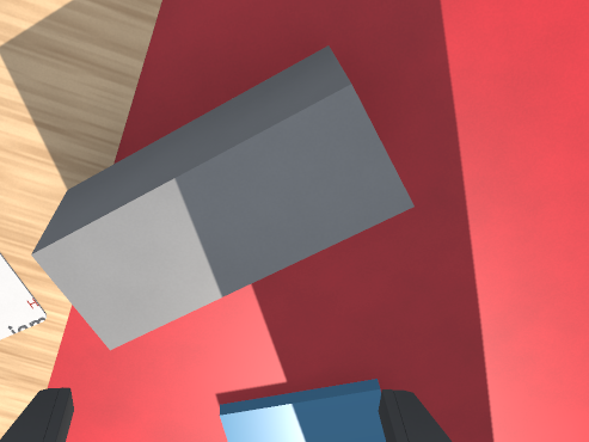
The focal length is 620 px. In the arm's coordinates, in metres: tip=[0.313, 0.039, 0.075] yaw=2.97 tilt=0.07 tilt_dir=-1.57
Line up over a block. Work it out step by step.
Block: at (221, 202)
Where the gripper would land: (229, 246)
Offset right in the image ≈ -0.003 m
Offset up in the image ≈ 0.015 m
Image right, in the arm's axes = (cos(yaw), sin(yaw)) = (cos(2.97), sin(2.97)) = (-0.985, 0.171)
Image up, in the arm's axes = (-sin(yaw), cos(yaw)) = (-0.171, -0.985)
Move = offset right · image right + offset up · image up = -0.003 · (-0.985, 0.171) + 0.015 · (-0.171, -0.985) = (0.000, -0.015) m
New position = tip + move = (0.313, 0.039) + (0.000, -0.015) = (0.313, 0.024) m
Length of the move = √(0.000² + (-0.015)²) = 0.015 m
Lined up before moving (within 0.02 m)? 0.015 < 0.02, so yes
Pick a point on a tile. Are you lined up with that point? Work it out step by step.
Tile: at (308, 427)
Where the gripper would land: (229, 246)
Offset right in the image ≈ 0.035 m
Offset up in the image ≈ -0.114 m
Image right, in the arm's axes = (cos(yaw), sin(yaw)) = (cos(2.97), sin(2.97)) = (-0.985, 0.171)
Image up, in the arm's axes = (-sin(yaw), cos(yaw)) = (-0.171, -0.985)
Move = offset right · image right + offset up · image up = 0.035 · (-0.985, 0.171) + (-0.114) · (-0.171, -0.985) = (-0.015, 0.118) m
New position = tip + move = (0.313, 0.039) + (-0.015, 0.118) = (0.298, 0.157) m
Length of the move = √((-0.015)² + 0.118²) = 0.119 m
Lined up (within 0.02 m)? 0.119 ≥ 0.02, so no
